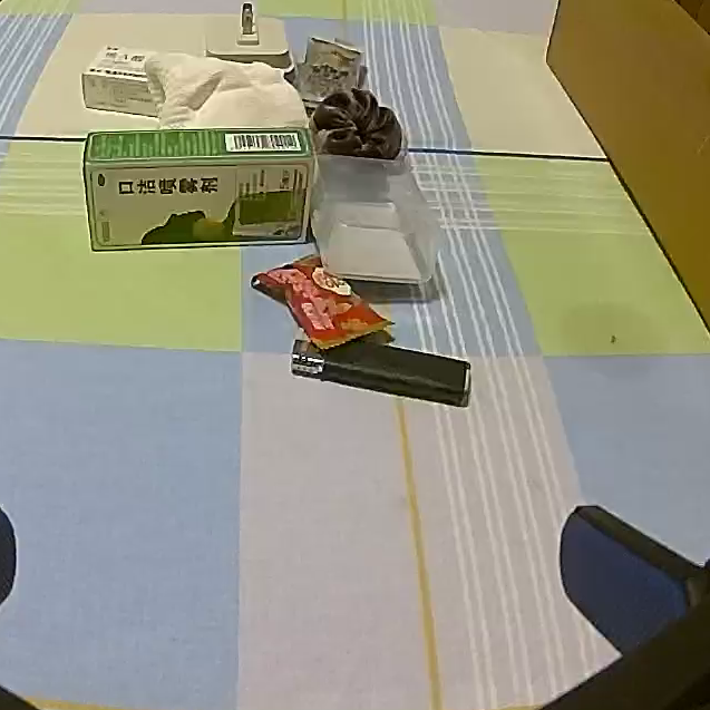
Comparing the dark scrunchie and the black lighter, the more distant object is the dark scrunchie.
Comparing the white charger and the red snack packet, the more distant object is the white charger.
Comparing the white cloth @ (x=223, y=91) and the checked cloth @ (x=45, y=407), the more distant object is the white cloth.
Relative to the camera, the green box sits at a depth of 0.41m.
